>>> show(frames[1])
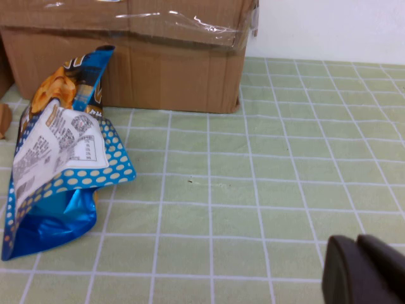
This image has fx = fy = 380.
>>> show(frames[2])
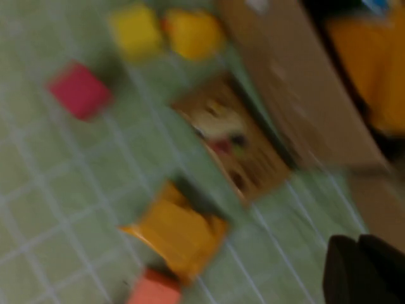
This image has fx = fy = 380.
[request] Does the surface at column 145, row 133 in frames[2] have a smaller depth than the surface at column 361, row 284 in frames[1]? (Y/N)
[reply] N
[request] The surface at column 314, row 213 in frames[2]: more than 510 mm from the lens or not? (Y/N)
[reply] N
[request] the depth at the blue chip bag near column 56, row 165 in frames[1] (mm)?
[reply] about 324 mm
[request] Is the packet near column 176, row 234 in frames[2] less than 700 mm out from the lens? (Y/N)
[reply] Y
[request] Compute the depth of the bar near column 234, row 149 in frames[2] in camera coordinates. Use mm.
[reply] about 364 mm
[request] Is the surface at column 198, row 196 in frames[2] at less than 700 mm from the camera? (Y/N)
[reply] Y
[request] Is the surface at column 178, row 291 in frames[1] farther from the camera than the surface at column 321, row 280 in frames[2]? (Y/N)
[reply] N
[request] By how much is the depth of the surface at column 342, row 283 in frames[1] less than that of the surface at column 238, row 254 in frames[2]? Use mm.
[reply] 279 mm
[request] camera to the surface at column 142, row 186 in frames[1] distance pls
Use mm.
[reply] about 406 mm
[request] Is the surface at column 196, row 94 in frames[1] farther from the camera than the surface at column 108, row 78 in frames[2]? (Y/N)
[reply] Y
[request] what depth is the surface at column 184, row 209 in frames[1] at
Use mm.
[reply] about 385 mm
